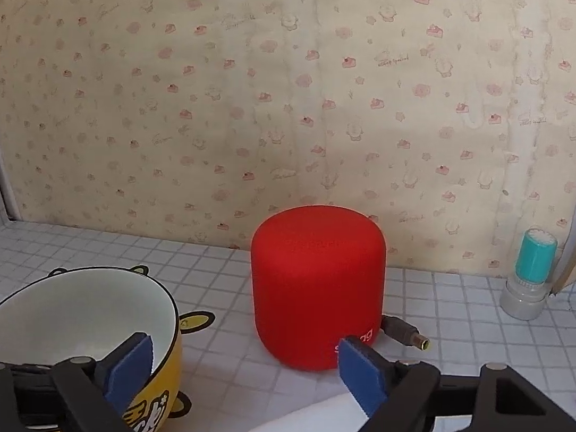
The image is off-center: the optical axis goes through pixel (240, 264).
Operator: With axes x right, y down, z forward, give the vector in mm that goes from the camera to the white sponge.
Robot: (26, 88, 184)
Operator: Give the red cylinder's coordinates in the camera frame, in mm, with axes x right, y down, z forward.
Robot: (35, 18, 193)
Operator: Taking the camera as the origin, where is the teal-capped bottle? Express it as x, y, z in mm along x right, y down, z forward.
Robot: (202, 18, 232)
